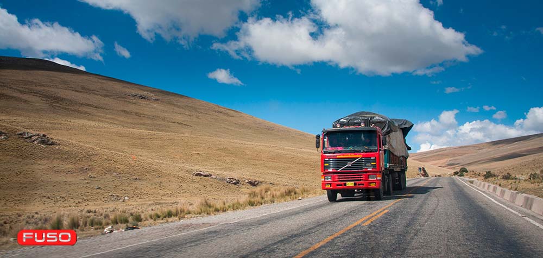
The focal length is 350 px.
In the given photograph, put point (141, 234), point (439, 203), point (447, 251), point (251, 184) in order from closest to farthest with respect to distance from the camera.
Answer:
1. point (447, 251)
2. point (141, 234)
3. point (439, 203)
4. point (251, 184)

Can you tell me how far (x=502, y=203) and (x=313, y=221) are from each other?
1058cm

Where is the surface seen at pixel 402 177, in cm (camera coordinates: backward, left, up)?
(-2503, -926, -345)

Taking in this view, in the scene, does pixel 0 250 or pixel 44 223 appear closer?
pixel 0 250

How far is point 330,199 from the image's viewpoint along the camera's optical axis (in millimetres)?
18000

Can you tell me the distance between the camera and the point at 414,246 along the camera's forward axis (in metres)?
6.90

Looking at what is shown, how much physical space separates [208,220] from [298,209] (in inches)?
154

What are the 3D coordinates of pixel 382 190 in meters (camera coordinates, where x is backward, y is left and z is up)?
(-17.61, -5.49, -3.05)

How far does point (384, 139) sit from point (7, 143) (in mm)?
36607

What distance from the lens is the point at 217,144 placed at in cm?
6856

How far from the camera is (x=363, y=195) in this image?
72.0 ft

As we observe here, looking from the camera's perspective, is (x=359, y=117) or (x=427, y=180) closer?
(x=359, y=117)

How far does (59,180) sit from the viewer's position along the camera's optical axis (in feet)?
100

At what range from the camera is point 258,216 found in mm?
12836

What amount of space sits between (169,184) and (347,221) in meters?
28.8

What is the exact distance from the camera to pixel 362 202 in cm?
1675

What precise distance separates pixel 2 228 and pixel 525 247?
14.4m

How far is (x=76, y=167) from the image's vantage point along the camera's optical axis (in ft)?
113

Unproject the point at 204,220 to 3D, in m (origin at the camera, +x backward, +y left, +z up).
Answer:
(-12.85, 2.41, -3.31)

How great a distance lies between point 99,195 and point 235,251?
25790mm

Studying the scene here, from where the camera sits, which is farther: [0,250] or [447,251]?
[0,250]

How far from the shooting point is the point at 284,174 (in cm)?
5197

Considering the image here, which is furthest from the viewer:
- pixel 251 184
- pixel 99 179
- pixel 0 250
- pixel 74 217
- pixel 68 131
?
pixel 68 131
